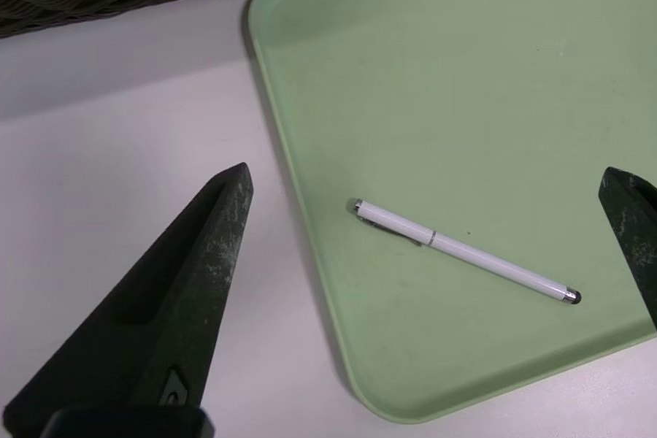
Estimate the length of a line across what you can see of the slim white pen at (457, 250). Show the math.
Physical size ≈ 13.7 cm
Edges: (354, 206), (579, 302)
Apparent size = √((579 - 354)² + (302 - 206)²) = 245 px
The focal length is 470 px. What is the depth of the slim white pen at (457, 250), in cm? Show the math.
Distance = focal length × physical size / apparent size = 470 × 13.7 / 245 = 26.3 cm
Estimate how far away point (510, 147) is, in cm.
28.3
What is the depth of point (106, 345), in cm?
7.0
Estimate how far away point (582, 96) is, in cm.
29.3
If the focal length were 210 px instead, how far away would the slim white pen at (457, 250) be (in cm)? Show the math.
Distance = focal length × physical size / apparent size = 210 × 13.7 / 245 = 11.7 cm
